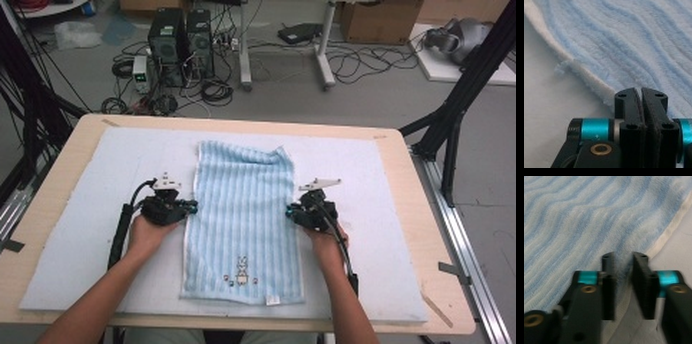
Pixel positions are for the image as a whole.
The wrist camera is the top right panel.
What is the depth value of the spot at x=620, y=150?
7.0 cm.
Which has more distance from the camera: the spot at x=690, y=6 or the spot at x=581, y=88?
The spot at x=690, y=6.
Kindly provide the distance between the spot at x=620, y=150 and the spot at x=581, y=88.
5.7 cm.
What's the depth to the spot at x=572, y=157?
7.3 cm.
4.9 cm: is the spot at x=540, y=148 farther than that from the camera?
Yes.
